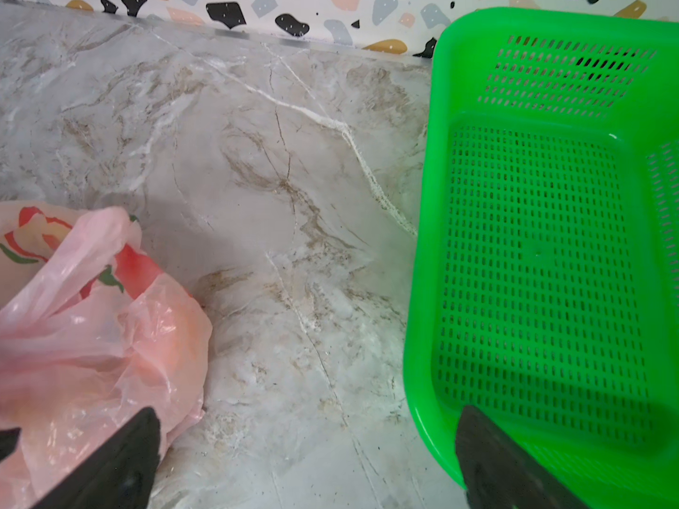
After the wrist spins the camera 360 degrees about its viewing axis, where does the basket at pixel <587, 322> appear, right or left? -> right
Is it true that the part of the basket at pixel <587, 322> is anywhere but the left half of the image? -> yes
